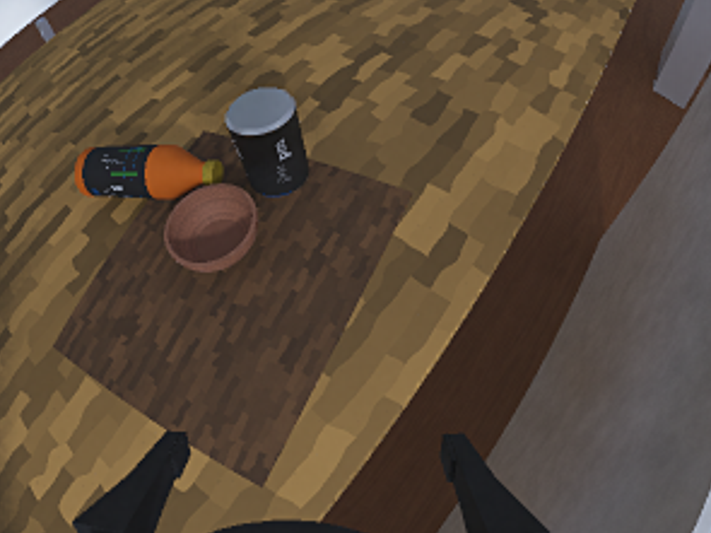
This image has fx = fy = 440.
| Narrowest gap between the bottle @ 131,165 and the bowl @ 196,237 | 9 millimetres |
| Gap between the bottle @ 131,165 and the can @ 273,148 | 26 millimetres |
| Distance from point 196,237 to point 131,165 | 122 millimetres |
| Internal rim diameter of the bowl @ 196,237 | 95 millimetres |
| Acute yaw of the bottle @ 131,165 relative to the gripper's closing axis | 11 deg |
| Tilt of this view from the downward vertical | 28 deg |
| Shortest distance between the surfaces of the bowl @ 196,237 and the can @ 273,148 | 22 millimetres |
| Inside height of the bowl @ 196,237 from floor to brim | 36 millimetres |
